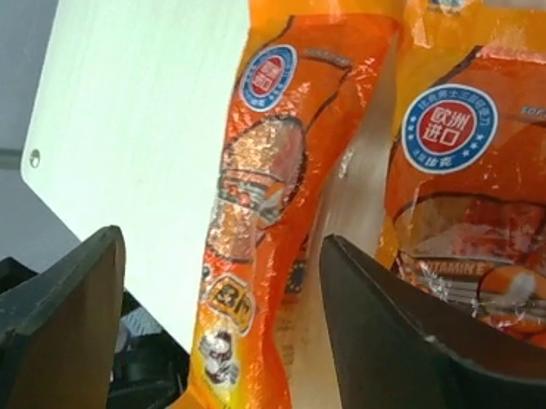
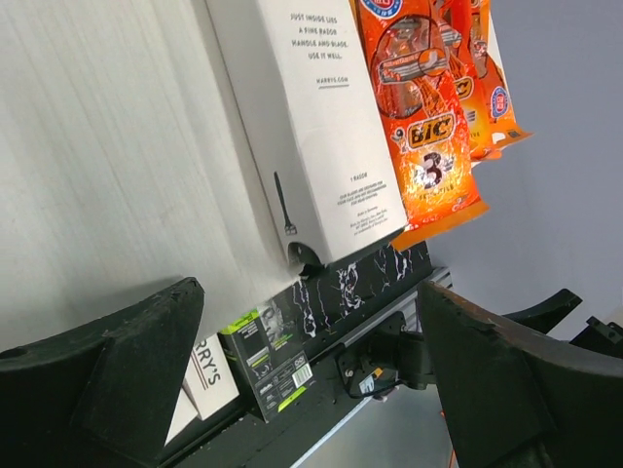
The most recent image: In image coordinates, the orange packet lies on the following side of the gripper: right.
